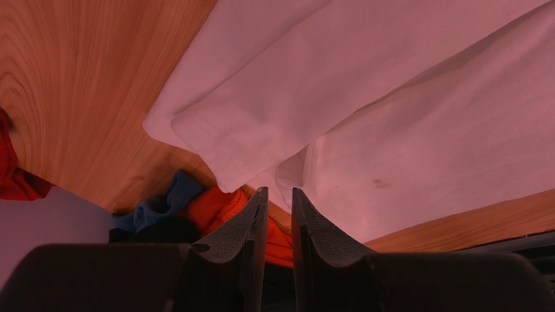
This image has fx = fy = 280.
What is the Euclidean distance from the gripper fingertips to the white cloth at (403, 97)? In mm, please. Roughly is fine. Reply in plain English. Distance from the fingertips to the white cloth at (403, 97): 85 mm.
